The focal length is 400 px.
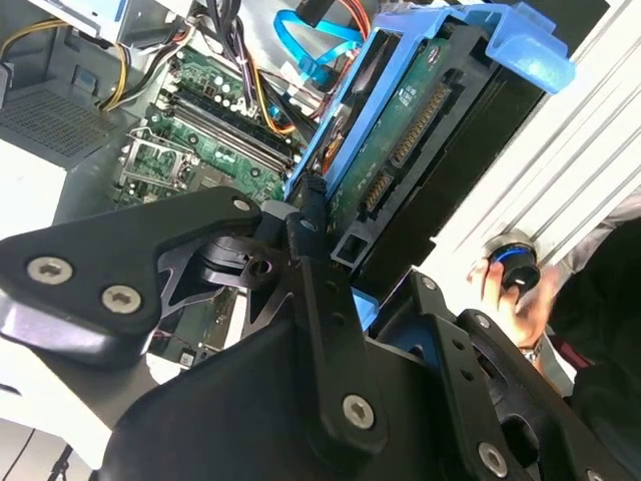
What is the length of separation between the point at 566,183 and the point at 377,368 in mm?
499

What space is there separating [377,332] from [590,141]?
1.514 feet

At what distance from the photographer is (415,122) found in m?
0.112

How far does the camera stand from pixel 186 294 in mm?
103

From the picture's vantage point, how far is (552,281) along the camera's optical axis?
53.4cm

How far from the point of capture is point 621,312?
727 mm

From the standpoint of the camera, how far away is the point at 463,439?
2.68 inches

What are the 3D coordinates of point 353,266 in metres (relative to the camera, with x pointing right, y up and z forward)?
(0.011, -0.009, 0.128)

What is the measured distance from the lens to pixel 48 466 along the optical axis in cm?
123.9

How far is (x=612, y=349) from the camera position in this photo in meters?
0.761

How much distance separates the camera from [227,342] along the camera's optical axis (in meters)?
0.456

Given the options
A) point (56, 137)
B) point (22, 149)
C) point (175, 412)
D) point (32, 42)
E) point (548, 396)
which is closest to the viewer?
point (175, 412)

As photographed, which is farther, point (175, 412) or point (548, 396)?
point (548, 396)

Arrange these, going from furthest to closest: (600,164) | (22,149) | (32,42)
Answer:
(600,164)
(32,42)
(22,149)

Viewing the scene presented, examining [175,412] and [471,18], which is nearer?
[175,412]

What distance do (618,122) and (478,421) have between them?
1.664 feet

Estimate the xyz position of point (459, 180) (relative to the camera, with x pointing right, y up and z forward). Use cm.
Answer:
(4.0, 1.6, 11.2)

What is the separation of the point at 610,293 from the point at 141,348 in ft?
2.951

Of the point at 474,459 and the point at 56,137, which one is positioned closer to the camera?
the point at 474,459

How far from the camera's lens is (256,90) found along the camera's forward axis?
35.2 cm

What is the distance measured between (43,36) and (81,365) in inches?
17.05

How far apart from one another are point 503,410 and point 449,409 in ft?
0.126

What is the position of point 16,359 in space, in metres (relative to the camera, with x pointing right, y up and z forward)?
(-0.047, -0.019, 0.062)
